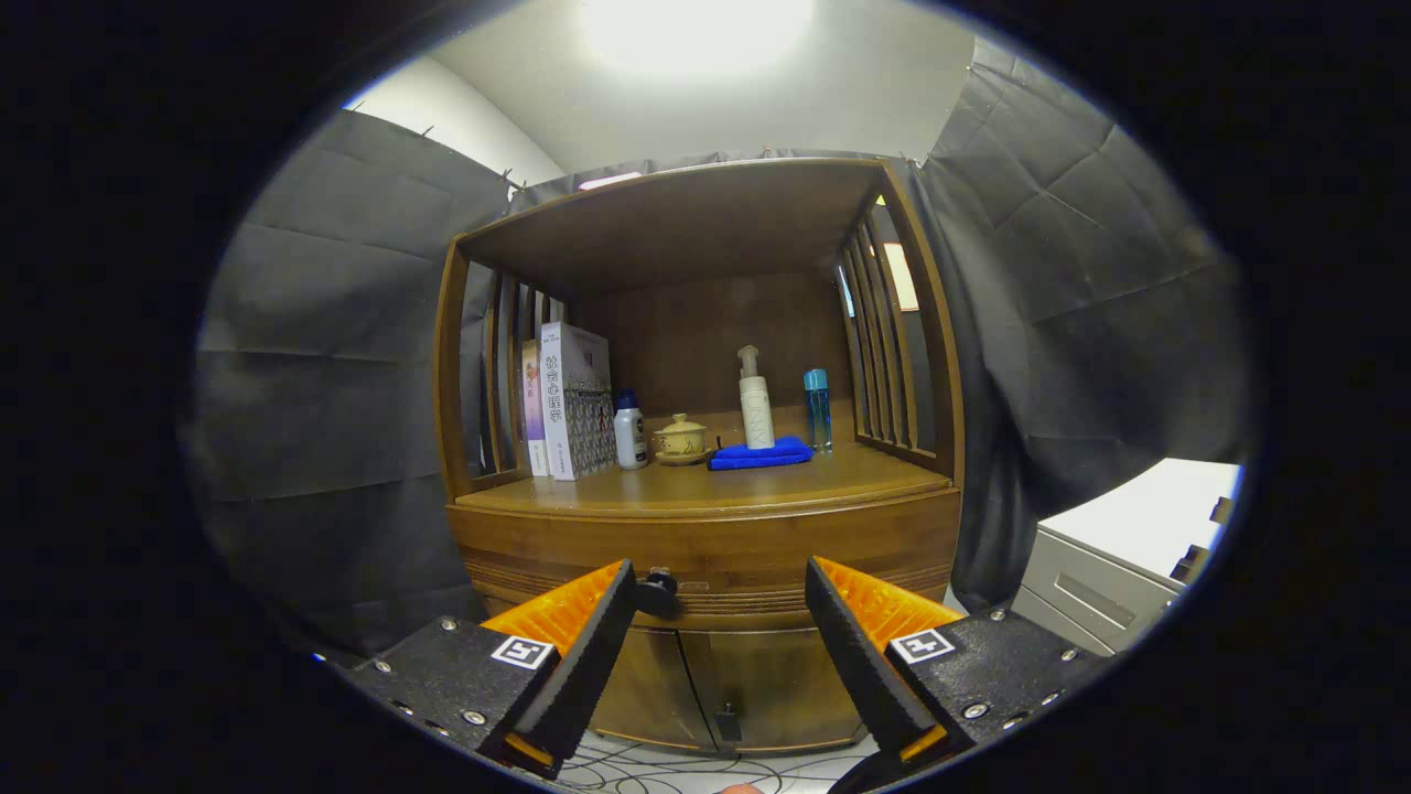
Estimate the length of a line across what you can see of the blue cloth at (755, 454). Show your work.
True size ≈ 13.1 cm
Edge pixels: (708, 462), (809, 447)
Size in pixels = √((809 - 708)² + (462 - 447)²) = 102 px
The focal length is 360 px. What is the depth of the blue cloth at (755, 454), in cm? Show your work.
Distance = focal length × true size / size in pixels = 360 × 13.1 / 102 = 46.2 cm
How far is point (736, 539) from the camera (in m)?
0.275
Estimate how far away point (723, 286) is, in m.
0.629
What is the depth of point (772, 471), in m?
0.419
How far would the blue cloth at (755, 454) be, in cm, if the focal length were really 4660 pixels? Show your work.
Distance = focal length × true size / size in pixels = 4660 × 13.1 / 102 = 598.5 cm
